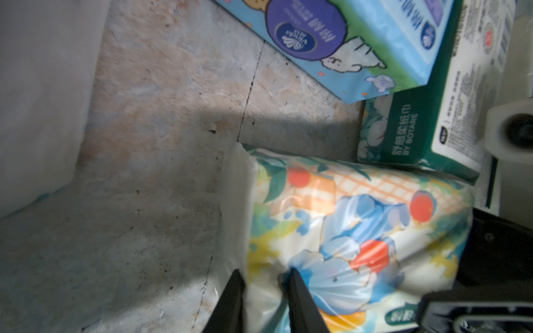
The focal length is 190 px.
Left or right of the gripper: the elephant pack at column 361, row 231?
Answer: right
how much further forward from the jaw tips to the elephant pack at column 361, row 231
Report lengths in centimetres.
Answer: 0.8
